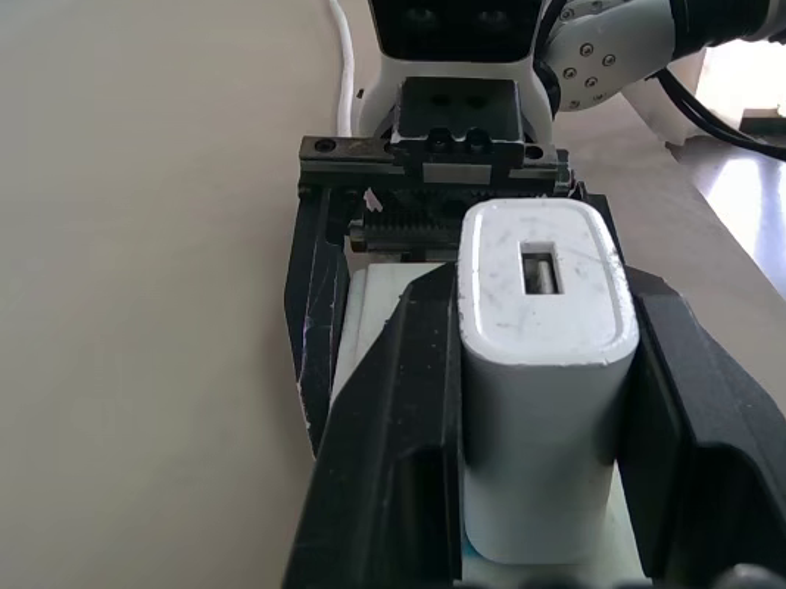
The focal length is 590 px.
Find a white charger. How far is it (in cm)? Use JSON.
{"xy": [545, 368], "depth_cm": 6.7}
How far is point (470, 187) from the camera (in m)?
0.161
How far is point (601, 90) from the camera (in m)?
0.257
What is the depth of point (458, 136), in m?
0.151
